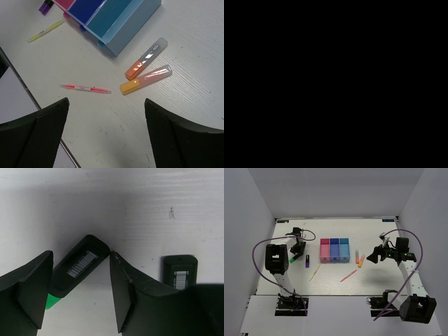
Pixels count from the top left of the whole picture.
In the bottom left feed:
To get my fingers lined up with the green-banded marker at (79, 266), which way and how far do I move sideways, in cm? -> 0.1 cm to the left
